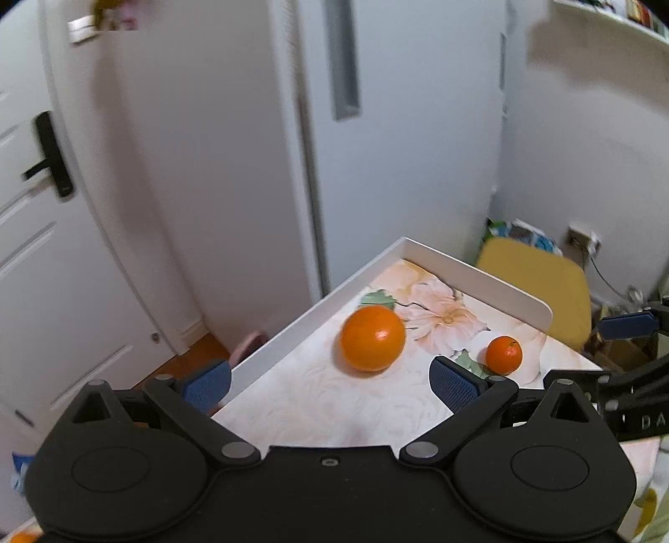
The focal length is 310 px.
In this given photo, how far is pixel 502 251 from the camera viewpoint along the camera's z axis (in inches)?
36.33

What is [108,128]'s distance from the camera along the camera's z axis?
666 mm

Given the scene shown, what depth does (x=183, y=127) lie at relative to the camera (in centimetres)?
42.5

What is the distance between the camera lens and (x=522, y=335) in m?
0.286

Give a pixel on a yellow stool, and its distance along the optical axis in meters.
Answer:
[540, 284], 0.796 meters

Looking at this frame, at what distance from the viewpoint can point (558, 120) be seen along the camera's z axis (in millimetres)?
834

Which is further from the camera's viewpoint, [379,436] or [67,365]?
[67,365]

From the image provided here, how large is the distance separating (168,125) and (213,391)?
21.90 inches

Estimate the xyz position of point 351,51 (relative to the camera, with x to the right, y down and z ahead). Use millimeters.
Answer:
(24, -269, 276)

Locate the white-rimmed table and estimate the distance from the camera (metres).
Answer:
(471, 278), 0.325 metres

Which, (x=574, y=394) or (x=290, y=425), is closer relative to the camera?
(x=574, y=394)

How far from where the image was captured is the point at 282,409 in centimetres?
25.9

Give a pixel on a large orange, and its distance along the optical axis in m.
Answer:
(372, 337), 0.259 m

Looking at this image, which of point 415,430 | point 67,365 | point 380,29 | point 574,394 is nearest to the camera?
point 574,394

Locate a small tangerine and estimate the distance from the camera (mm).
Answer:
(504,354), 246 mm

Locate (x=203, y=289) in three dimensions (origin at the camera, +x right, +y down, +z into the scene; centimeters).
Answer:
(-41.1, 0.0, 95.6)

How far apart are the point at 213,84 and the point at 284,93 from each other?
0.434ft

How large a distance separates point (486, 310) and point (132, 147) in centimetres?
101.0

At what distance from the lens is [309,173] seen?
1.083 feet

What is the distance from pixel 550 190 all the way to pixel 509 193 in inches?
7.84

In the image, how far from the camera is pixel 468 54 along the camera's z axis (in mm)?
487
